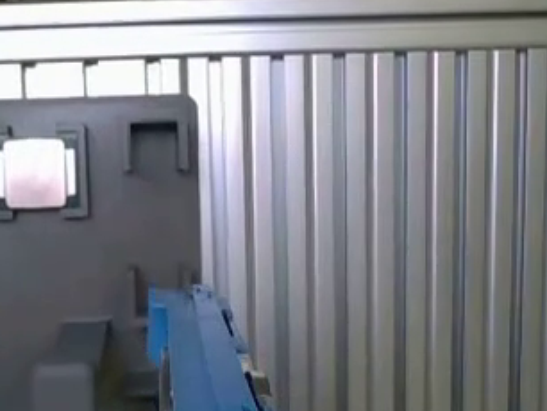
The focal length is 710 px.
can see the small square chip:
Yes.
